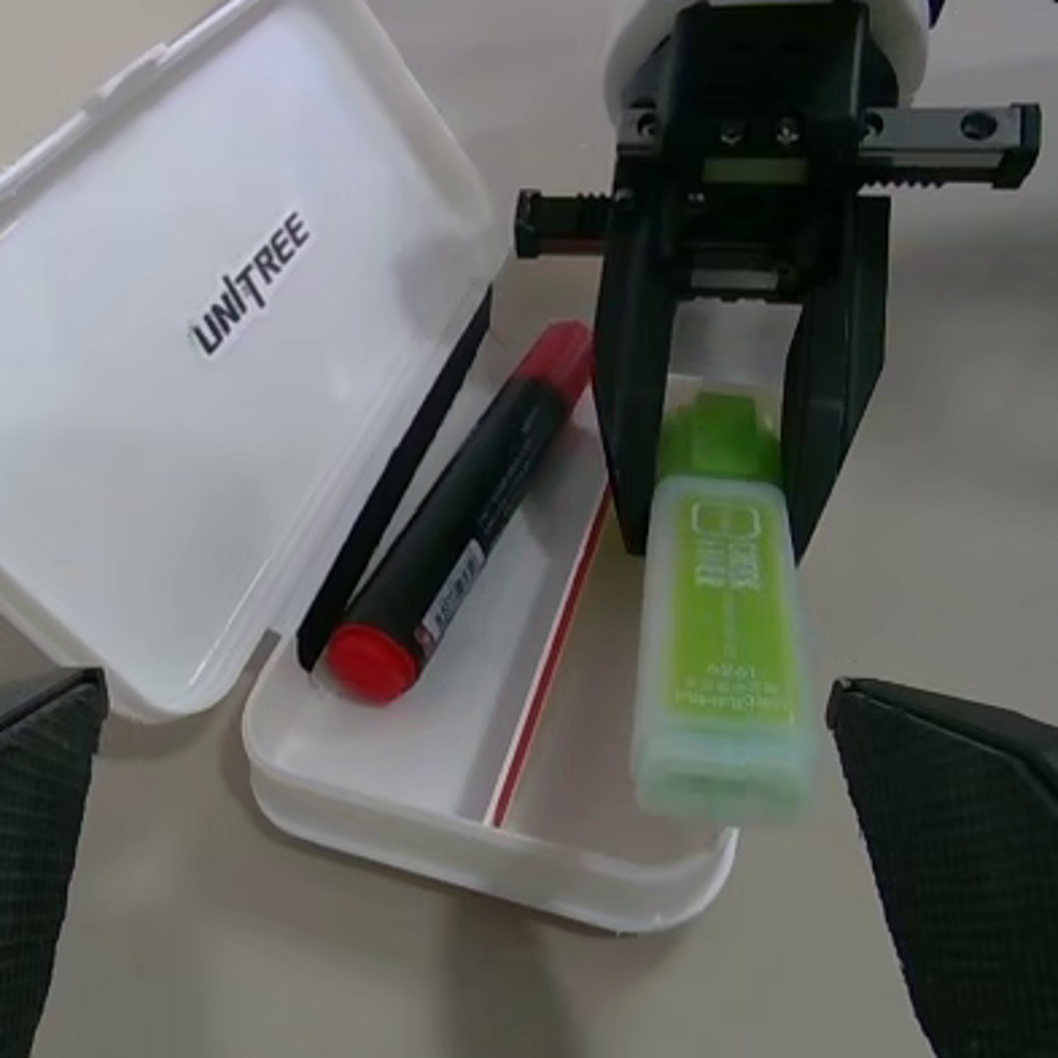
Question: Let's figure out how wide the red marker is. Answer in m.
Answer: 0.017 m.

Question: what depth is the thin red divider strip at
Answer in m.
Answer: 0.210 m.

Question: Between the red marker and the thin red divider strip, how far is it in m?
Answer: 0.036 m.

